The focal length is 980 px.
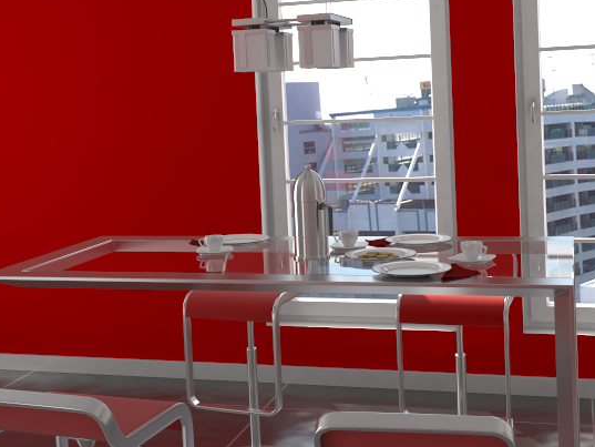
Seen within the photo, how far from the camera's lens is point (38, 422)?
2.29 metres

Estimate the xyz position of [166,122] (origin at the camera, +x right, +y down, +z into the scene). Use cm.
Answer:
(-70, -54, 520)

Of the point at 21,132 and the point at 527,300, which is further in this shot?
the point at 21,132

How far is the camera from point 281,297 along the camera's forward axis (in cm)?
379

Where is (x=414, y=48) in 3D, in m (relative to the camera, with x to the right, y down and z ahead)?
(0.59, -0.88, 4.91)

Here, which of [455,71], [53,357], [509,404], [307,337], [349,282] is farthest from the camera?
[53,357]

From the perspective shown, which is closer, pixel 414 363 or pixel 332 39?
pixel 332 39

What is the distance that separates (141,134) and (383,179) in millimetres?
1322

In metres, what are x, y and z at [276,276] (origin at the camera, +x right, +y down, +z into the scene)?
(-0.06, 0.15, 2.74)

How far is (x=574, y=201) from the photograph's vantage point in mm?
4817

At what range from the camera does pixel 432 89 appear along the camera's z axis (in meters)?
4.90

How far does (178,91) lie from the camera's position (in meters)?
5.15

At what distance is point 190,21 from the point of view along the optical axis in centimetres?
508

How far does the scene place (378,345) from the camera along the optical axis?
505 cm

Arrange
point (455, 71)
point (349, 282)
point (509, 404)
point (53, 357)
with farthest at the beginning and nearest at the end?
point (53, 357) → point (455, 71) → point (509, 404) → point (349, 282)

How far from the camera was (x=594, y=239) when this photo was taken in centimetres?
481

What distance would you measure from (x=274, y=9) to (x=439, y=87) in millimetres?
950

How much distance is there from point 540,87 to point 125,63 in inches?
84.7

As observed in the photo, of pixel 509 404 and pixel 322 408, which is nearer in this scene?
pixel 509 404

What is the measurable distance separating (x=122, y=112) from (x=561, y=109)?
2.27 metres

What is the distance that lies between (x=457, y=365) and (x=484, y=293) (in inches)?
49.6

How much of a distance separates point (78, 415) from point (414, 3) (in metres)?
3.25

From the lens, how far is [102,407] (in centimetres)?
218
